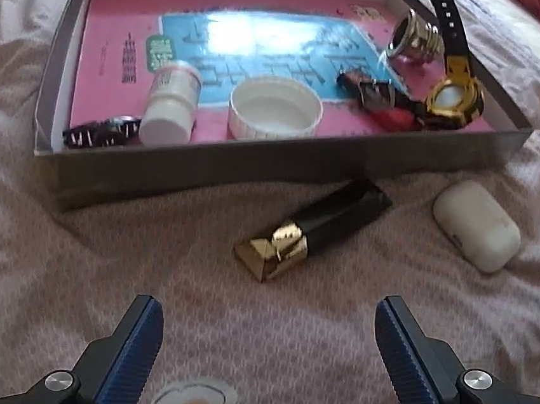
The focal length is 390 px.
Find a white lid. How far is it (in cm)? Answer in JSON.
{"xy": [266, 106], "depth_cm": 20.5}
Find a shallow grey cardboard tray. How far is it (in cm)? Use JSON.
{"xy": [79, 178], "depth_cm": 15.6}
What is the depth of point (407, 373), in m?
0.08
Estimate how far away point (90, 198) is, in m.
0.17
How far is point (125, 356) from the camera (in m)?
0.08
